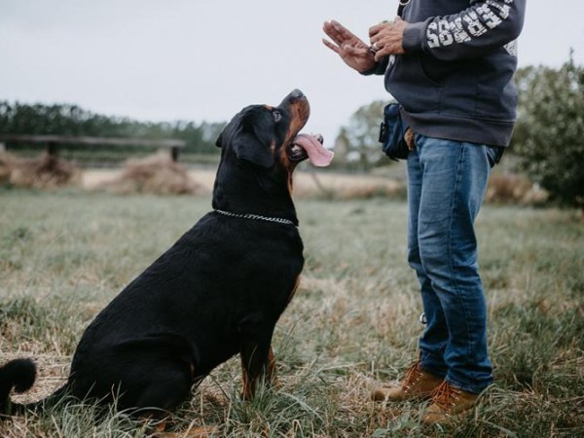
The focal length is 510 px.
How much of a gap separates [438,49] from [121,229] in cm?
606

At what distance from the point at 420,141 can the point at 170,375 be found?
159 cm

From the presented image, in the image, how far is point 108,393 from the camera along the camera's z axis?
2.24 m

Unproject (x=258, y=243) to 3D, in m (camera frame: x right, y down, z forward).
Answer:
(-0.17, 0.13, 2.60)

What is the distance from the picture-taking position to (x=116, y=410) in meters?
2.18

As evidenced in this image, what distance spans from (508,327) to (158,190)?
514 inches

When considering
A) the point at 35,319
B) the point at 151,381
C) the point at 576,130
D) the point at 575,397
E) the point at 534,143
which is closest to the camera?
the point at 151,381

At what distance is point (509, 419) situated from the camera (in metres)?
2.33

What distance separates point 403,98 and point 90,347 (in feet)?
6.15

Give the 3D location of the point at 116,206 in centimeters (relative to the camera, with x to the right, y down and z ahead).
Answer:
(-368, -25, 1074)

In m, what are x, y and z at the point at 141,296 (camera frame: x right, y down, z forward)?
(-0.71, 0.37, 2.42)

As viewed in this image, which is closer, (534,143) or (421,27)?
(421,27)

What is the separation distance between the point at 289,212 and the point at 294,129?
54 centimetres

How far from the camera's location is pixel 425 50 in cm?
229

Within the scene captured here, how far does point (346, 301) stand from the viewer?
4332 millimetres

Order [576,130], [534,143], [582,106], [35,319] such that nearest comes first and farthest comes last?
[35,319], [582,106], [576,130], [534,143]

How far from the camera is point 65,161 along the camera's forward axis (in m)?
15.6

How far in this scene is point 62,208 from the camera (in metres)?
9.66

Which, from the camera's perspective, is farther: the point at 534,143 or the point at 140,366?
the point at 534,143

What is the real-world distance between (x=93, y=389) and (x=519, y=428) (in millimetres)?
1876

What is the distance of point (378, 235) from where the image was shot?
27.1 feet

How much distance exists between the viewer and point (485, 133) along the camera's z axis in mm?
2326

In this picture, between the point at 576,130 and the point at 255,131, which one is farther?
the point at 576,130
